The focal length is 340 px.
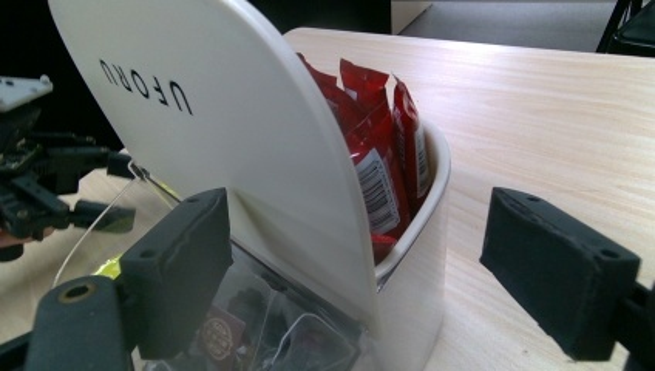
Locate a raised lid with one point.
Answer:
(234, 130)

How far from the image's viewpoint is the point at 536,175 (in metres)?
0.261

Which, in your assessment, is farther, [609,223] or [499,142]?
[499,142]

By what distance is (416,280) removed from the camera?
11.8 cm

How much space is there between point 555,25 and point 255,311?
184.5 cm

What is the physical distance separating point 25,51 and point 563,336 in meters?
0.866

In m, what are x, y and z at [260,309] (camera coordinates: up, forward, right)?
(-0.048, 0.129, -0.025)

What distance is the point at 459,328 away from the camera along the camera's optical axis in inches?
7.96

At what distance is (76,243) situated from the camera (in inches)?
13.80

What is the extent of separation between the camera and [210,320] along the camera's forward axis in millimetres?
130

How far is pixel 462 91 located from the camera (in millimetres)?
354

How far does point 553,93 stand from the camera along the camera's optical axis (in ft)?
1.043

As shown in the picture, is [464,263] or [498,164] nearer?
[464,263]

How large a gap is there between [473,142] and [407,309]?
22.4 centimetres

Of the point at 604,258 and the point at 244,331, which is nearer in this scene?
the point at 604,258

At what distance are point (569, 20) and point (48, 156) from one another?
1.885m

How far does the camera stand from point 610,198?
23.3 cm

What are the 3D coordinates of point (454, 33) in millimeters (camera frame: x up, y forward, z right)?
(760, 1655, 640)
